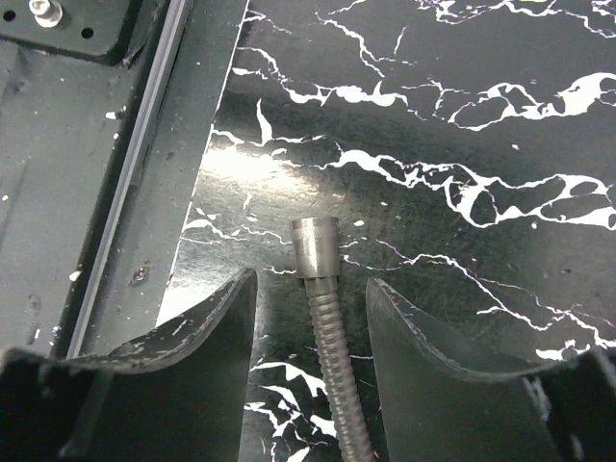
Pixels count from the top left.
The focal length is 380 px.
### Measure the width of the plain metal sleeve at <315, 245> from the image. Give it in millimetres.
19

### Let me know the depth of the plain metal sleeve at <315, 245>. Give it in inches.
6.6

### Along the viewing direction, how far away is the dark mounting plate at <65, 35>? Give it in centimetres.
18.3

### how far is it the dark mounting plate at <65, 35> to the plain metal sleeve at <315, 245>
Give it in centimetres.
16.0

